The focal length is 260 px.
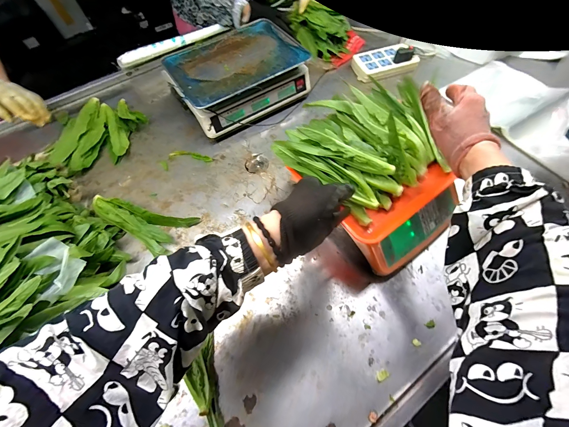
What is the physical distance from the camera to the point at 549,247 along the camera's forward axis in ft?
0.70

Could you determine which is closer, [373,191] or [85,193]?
[373,191]

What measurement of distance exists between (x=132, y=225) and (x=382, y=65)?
30.74 inches

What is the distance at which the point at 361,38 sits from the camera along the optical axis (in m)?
0.83

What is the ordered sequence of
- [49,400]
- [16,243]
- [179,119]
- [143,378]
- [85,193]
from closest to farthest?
[49,400] → [143,378] → [16,243] → [85,193] → [179,119]

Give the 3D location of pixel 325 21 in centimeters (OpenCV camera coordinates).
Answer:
(12.9, -60.7, 81.0)

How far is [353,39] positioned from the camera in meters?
0.83

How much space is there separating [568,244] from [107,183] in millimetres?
784

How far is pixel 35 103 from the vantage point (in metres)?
0.57

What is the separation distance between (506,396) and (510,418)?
1.4cm

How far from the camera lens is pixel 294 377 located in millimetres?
420

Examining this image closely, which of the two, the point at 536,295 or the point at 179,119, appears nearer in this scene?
the point at 536,295

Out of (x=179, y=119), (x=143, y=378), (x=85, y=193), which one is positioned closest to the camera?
(x=143, y=378)

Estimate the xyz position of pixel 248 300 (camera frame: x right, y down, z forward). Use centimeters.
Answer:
(-6.8, 16.4, 48.1)

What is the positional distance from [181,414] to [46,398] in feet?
0.93

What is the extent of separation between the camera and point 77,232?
1.556ft

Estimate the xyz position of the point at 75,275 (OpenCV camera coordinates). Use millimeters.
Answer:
(-342, 101, 421)

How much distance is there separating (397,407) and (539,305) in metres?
0.29

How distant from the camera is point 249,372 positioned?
42.6 centimetres

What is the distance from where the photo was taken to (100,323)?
8.86 inches

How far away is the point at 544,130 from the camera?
0.59m

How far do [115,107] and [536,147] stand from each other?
1.05m

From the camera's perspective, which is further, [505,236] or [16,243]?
[16,243]
